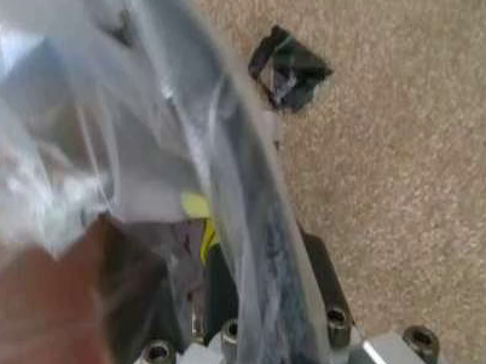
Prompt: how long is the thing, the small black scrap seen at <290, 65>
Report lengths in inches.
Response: 2.5

